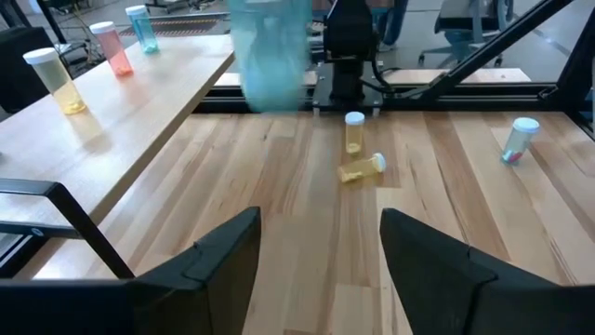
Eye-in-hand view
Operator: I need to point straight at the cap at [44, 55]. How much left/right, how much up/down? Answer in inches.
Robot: left by 9.9; up by 2.4
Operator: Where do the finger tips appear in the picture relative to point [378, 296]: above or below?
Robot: Above
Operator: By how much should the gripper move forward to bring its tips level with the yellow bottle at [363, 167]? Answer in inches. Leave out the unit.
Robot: 11.5
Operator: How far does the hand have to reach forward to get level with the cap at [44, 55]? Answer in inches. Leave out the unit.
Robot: 8.0
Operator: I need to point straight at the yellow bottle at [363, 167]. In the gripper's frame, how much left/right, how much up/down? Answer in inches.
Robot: right by 3.0; down by 3.2
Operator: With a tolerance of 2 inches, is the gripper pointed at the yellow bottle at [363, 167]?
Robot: No
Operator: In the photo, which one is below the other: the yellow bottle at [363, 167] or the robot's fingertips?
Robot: The robot's fingertips
